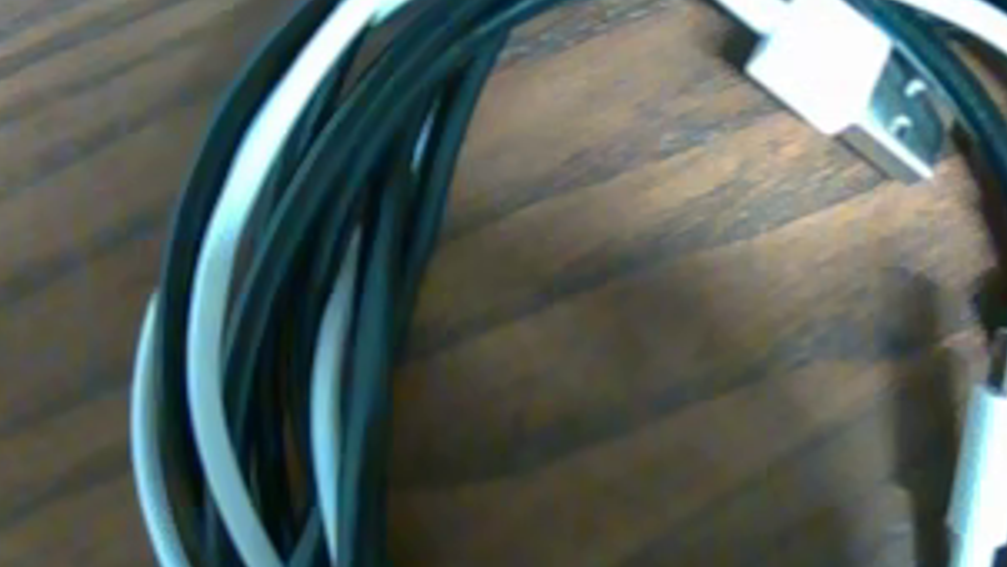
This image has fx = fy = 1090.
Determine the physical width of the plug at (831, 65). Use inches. 0.5 inches.
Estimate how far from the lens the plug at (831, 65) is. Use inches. 5.0 inches.
